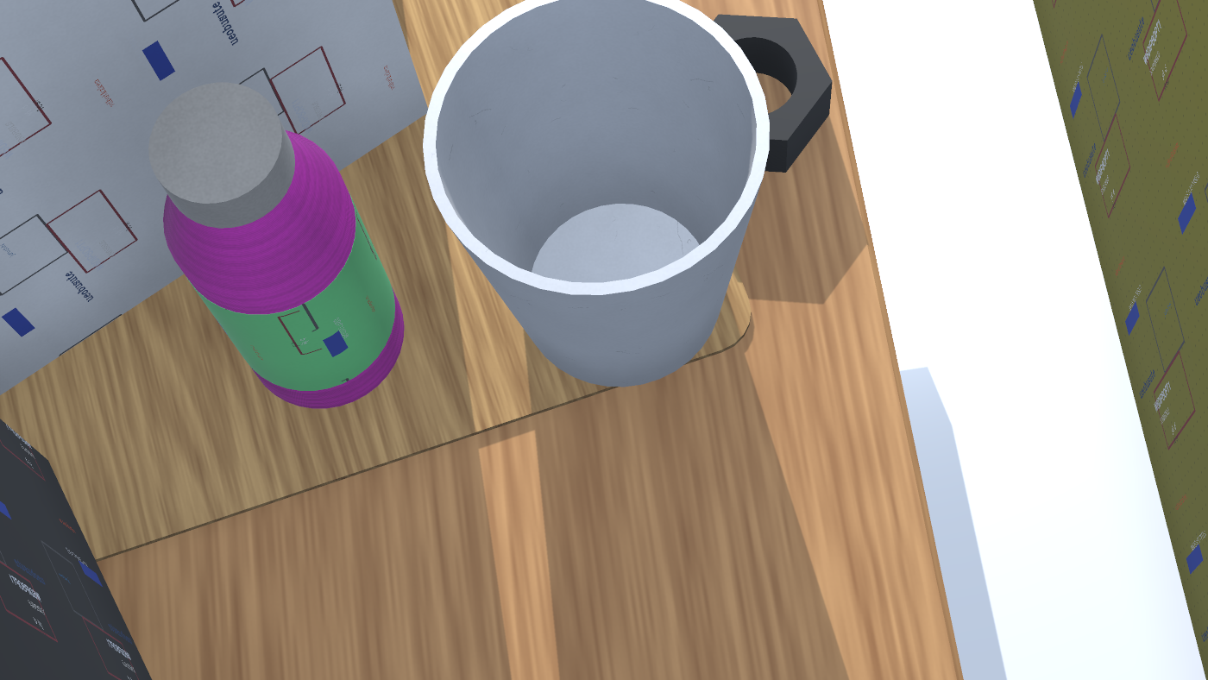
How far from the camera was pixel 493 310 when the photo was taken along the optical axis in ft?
1.721

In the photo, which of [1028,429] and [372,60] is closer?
[372,60]

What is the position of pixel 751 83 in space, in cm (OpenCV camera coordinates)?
(3.4, -6.0, 43.7)

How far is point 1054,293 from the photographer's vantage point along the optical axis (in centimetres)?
124.8

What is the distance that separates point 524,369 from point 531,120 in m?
0.074

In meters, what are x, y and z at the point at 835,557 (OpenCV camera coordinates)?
(0.061, 0.057, 0.495)

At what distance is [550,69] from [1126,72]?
734mm

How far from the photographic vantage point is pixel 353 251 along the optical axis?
458 mm

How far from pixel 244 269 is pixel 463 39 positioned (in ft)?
0.484

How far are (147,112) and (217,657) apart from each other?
14.4cm

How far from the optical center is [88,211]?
0.481 m

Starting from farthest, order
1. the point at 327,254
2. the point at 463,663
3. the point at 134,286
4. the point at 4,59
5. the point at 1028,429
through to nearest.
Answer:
the point at 1028,429
the point at 134,286
the point at 463,663
the point at 327,254
the point at 4,59

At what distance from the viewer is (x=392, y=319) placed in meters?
0.507

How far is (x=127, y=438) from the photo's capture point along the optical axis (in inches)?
20.41

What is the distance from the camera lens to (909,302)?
125.3 cm

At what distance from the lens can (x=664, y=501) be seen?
503mm

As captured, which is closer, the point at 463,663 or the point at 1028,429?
the point at 463,663

